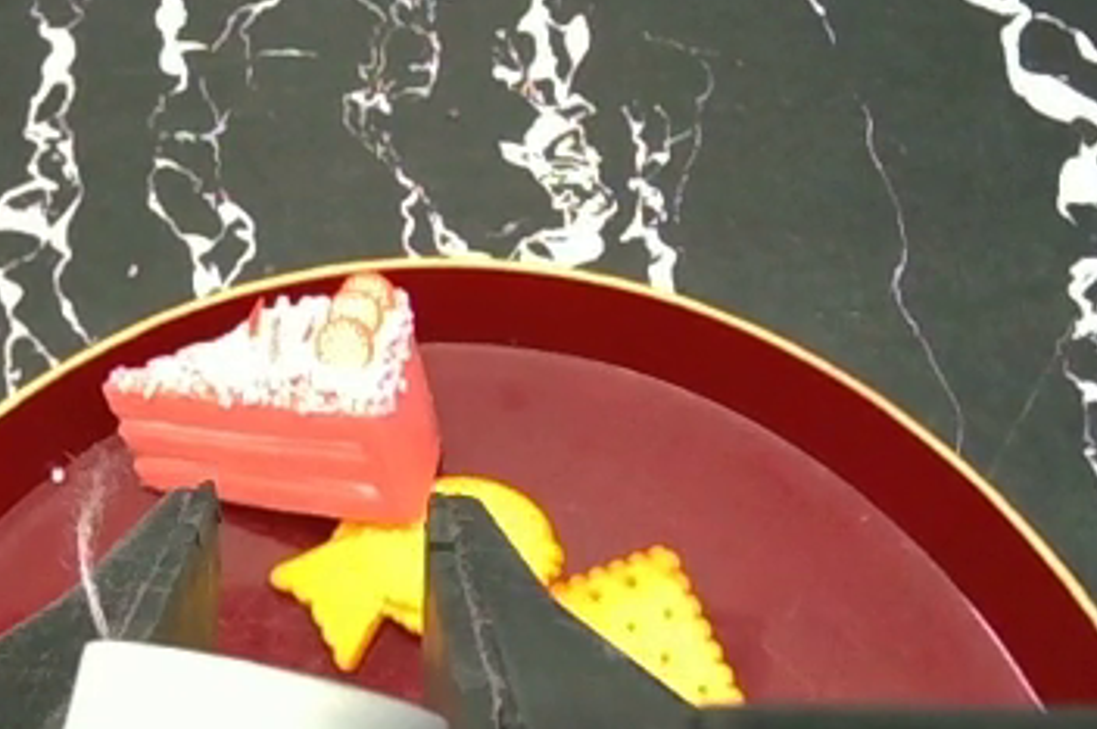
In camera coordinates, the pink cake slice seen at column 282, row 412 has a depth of 28.6 centimetres.
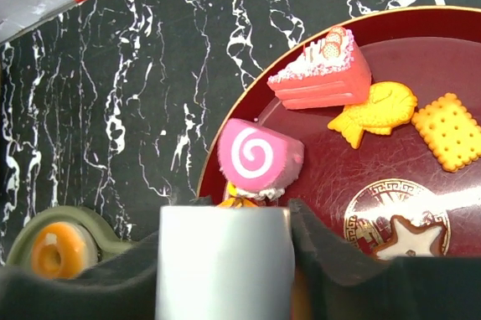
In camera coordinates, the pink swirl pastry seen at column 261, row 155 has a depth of 26.2 centimetres.
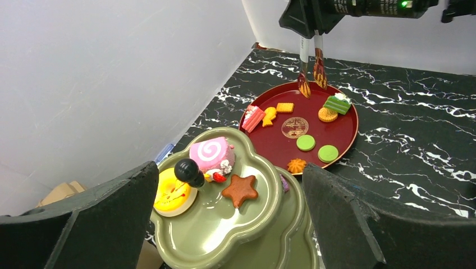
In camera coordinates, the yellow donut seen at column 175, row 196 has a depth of 31.9 centimetres.
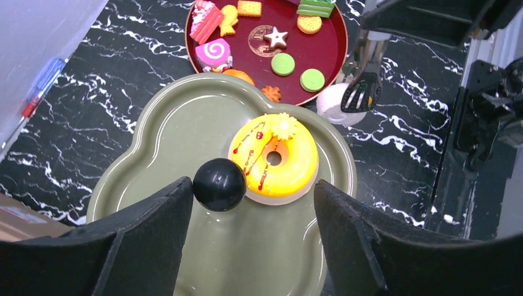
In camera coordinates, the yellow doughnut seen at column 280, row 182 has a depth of 18.4 centimetres.
